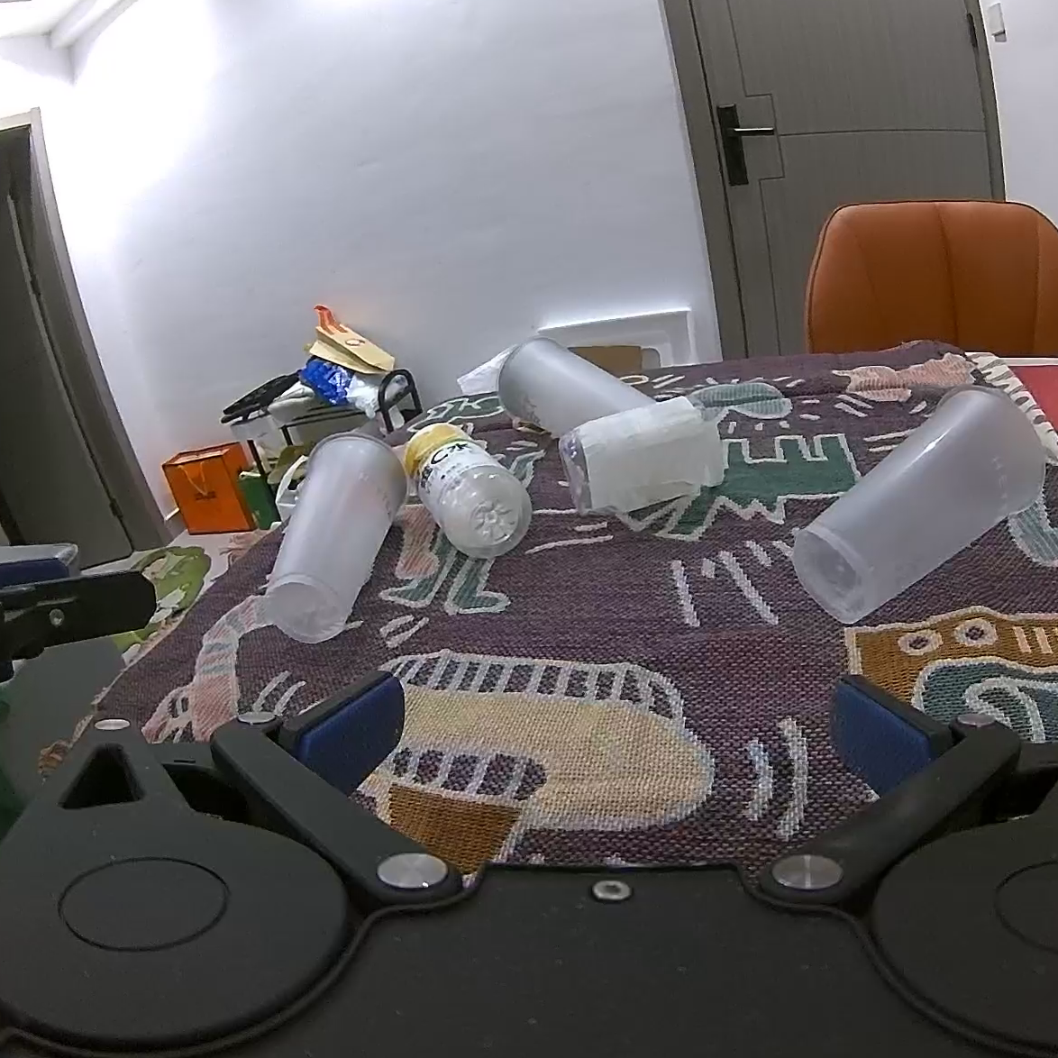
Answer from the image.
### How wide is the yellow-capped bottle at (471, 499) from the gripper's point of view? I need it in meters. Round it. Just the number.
0.06

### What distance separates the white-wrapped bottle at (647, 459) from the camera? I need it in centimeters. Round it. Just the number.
45

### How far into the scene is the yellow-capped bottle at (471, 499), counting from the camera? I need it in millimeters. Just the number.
440

